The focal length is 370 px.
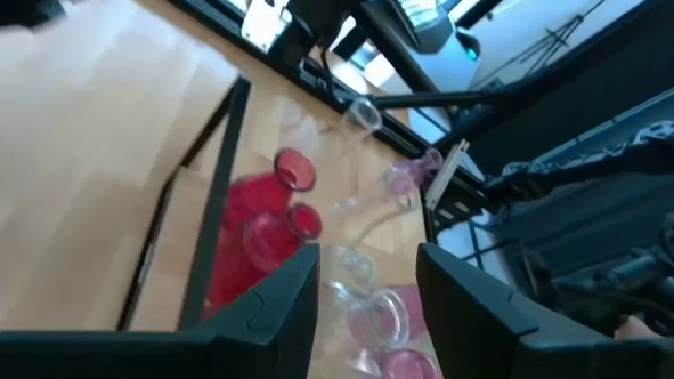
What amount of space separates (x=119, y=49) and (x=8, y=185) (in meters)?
0.216

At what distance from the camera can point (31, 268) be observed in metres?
0.286

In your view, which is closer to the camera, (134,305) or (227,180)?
(227,180)

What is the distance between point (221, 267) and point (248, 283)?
0.095 ft

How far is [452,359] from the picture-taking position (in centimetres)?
8.2

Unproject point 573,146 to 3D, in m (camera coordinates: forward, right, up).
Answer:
(2.883, 1.841, 0.333)

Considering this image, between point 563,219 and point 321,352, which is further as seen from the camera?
point 563,219

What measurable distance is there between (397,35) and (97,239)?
808mm

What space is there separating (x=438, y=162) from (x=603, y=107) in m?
2.527

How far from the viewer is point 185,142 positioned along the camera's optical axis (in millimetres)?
441

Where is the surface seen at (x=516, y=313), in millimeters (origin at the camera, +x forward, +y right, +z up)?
(65, 32, -22)

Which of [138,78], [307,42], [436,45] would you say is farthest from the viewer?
[436,45]

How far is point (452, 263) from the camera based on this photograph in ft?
0.297

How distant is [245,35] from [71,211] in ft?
1.258

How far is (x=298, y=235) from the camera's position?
258mm

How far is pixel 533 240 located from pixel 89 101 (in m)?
3.123

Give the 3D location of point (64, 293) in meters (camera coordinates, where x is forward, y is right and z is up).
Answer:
(0.292, -0.221, -0.085)

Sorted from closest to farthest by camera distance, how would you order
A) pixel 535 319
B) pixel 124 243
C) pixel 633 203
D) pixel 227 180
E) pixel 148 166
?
pixel 535 319 → pixel 227 180 → pixel 124 243 → pixel 148 166 → pixel 633 203

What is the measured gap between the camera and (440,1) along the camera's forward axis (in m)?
1.250

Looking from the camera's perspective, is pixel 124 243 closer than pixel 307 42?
Yes

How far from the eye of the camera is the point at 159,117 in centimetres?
43.3

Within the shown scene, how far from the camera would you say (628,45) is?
0.564m

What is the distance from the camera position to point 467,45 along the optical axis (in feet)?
4.407
